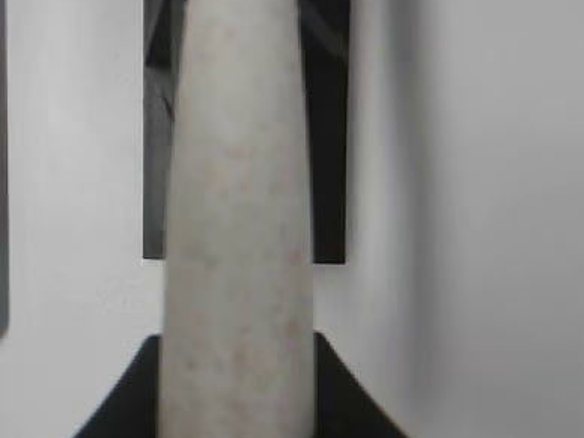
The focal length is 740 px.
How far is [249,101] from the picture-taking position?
0.085m

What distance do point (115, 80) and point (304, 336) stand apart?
22.0 cm

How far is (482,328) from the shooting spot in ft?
0.953

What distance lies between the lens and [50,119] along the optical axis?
0.939 ft

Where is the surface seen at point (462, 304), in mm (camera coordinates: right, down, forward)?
(66, 33, 290)

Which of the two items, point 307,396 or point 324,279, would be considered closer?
point 307,396

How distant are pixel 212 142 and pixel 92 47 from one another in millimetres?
219

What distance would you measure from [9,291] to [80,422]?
2.35 inches

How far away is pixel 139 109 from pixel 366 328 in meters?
0.123

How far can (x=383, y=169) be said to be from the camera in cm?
28.8

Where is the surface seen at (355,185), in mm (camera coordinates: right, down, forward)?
(25, -13, 288)

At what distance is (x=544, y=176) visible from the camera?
0.945 ft

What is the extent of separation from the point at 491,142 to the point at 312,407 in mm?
217

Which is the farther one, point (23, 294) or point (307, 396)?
point (23, 294)

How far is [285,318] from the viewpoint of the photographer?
8.4cm

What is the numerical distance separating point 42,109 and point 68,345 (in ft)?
0.309

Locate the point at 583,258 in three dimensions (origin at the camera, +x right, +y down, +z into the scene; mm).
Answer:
(110, 15, 289)

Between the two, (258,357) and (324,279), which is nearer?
(258,357)

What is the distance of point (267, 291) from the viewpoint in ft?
0.273

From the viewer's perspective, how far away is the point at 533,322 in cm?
29.0

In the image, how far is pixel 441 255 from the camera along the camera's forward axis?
28.9cm
